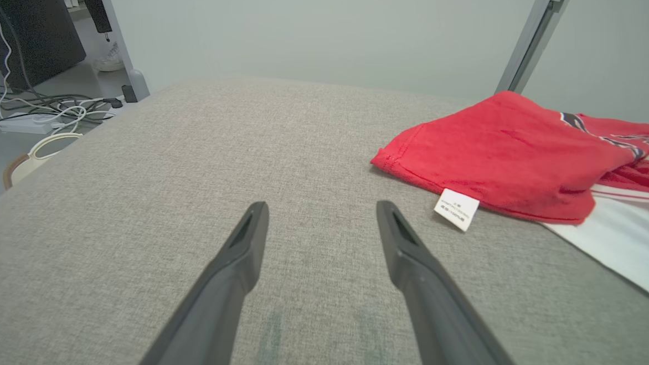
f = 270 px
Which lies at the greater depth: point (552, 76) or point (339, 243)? Point (552, 76).
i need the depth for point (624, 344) ~13.3 centimeters.
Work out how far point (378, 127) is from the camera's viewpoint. ~29.0 centimeters.
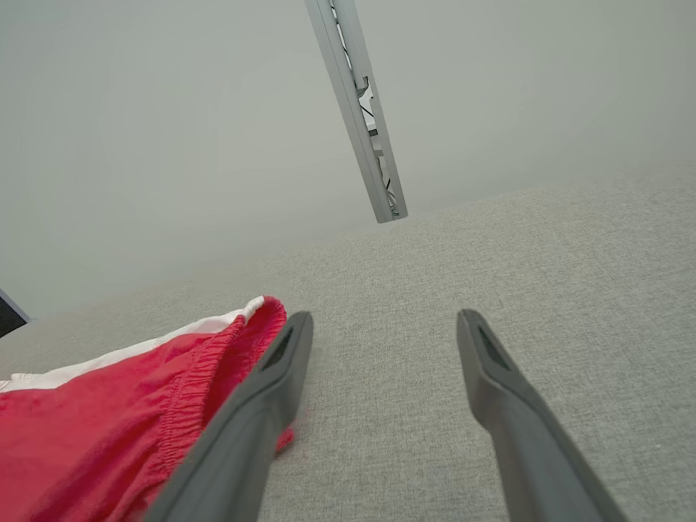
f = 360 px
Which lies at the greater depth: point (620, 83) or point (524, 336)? Point (620, 83).
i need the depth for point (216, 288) ~40.2 centimeters.
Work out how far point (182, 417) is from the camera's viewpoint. ~17.1 centimeters.
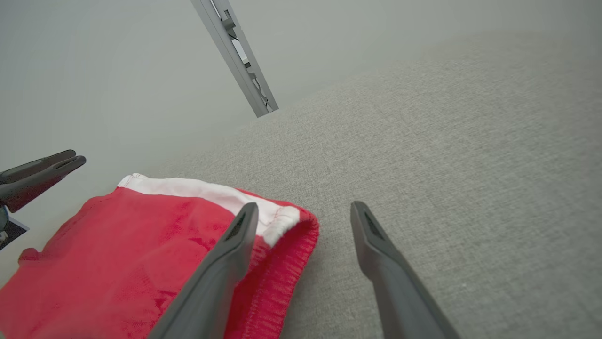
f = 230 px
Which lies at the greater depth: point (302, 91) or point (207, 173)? Point (302, 91).
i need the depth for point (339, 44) ~55.8 centimeters.
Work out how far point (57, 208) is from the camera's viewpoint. ~75.8 centimeters.
